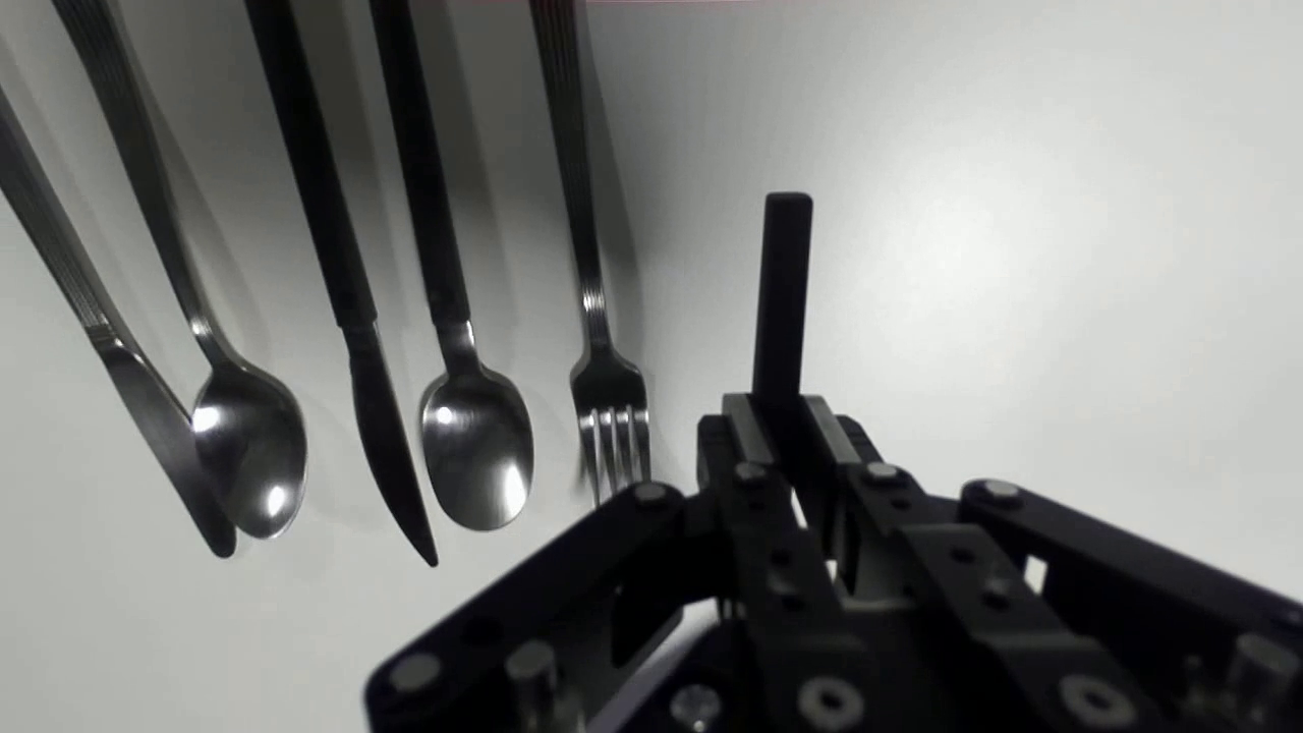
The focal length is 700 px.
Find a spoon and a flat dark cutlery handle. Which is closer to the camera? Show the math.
Spoon: pixel (476, 448), depth ~ 24.6 cm
Flat dark cutlery handle: pixel (784, 290), depth ~ 15.7 cm
Compare the depths: 15.7 < 24.6
Closer: flat dark cutlery handle
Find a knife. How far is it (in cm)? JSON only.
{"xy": [322, 224], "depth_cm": 22.5}
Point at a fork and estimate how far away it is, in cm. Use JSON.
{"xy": [581, 213], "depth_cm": 22.7}
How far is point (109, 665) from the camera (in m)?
0.311
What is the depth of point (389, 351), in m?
0.249
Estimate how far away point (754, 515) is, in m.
0.110
